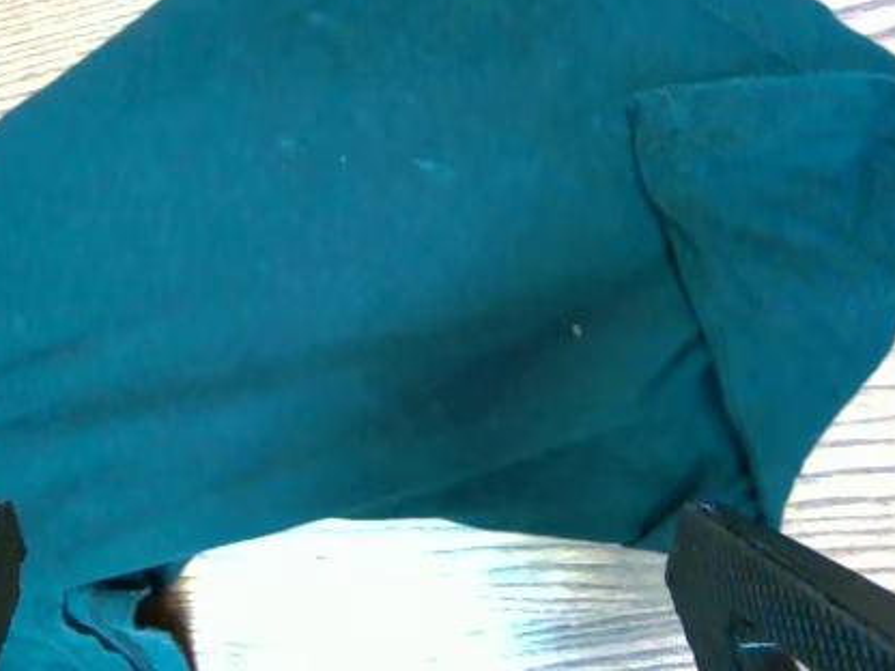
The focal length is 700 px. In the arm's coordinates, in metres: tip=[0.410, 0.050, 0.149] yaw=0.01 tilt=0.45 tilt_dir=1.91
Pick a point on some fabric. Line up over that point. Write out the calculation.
Fabric: at (444, 239)
Going straight down, the gripper lands at: (414, 375)
Error right in the image ≈ 0.010 m
Error up in the image ≈ 0.048 m
Image right, in the arm's axes = (cos(yaw), sin(yaw)) = (cos(0.01), sin(0.01)) = (1.000, 0.010)
Image up, in the arm's axes = (-sin(yaw), cos(yaw)) = (-0.010, 1.000)
Move = error right × image right + error up × image up = 0.010 × (1.000, 0.010) + 0.048 × (-0.010, 1.000) = (0.010, 0.048) m
New position = tip + move = (0.410, 0.050) + (0.010, 0.048) = (0.420, 0.098) m
Distance to move = √(0.010² + 0.048²) = 0.049 m
Lined up to begin with (within 0.02 m)? 0.049 ≥ 0.02, so no
